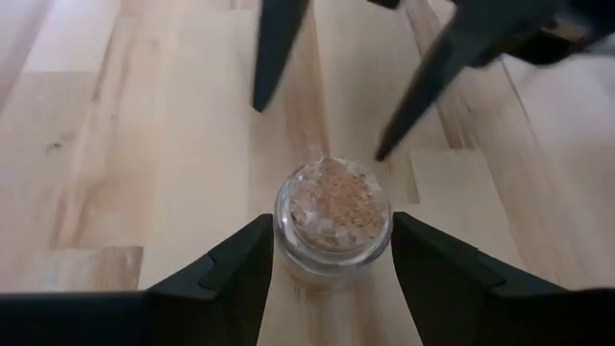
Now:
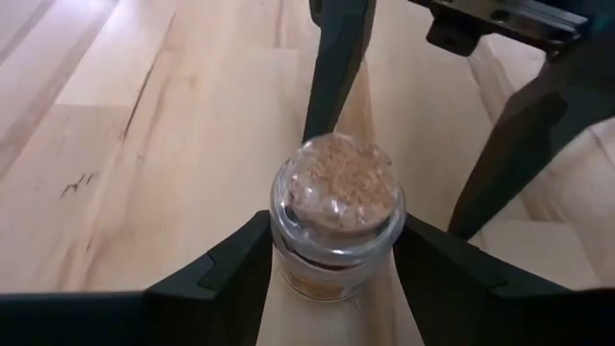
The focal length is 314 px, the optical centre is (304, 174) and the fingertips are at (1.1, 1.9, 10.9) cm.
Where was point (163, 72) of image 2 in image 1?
[125, 37]
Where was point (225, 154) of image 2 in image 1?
[190, 110]
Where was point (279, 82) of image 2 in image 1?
[235, 41]
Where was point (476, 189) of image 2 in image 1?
[394, 118]
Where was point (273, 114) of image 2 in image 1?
[232, 72]
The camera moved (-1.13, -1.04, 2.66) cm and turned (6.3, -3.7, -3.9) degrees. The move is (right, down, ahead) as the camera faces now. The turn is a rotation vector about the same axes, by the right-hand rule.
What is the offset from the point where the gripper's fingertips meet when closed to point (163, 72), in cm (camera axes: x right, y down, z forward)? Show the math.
Same point in image 1: (125, 37)
Lens distortion: small
Without the rotation = (125, 37) rotated by (-6.3, 3.7, 3.9) degrees = (165, 70)
Disparity in x = 165 - 163 = 2 px, too small to triangulate
Estimated depth ≈ 18.9 cm
Right of the camera = (x - centre x) × depth / focal length = (163 - 304) × 18.9 / 314 = -8.5 cm
Down from the camera = (y - centre y) × depth / focal length = (72 - 174) × 18.9 / 314 = -6.1 cm
From the fingertips = (right, down, depth) - fingertips = (-8.5, -6.1, 18.9) - (1.1, 1.9, 10.9) = (-9.6, -8.0, 8.0) cm
If I closed now, would that point be between the fingertips? no
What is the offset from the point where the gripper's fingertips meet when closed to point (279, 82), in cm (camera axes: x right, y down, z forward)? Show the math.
Same point in image 1: (235, 41)
Lens distortion: small
Without the rotation = (235, 41) rotated by (-6.3, 3.7, 3.9) degrees = (266, 78)
Disparity in x = 266 - 279 = -13 px
Pixels from centre = 266 - 304 = -38 px
Depth = (focal length × move right - pixels from centre × move ahead) / disparity = (314 × (-1.13) - (-38) × 2.66) / (-13) = (-354.82 - (-101.08)) / (-13) = -253.74 / (-13) = 19.5 cm
Right of the camera = (x - centre x) × depth / focal length = (279 - 304) × 19.5 / 314 = -1.6 cm
Down from the camera = (y - centre y) × depth / focal length = (82 - 174) × 19.5 / 314 = -5.7 cm
From the fingertips = (right, down, depth) - fingertips = (-1.6, -5.7, 19.5) - (1.1, 1.9, 10.9) = (-2.7, -7.6, 8.6) cm
If I closed now, would that point be between the fingertips? no
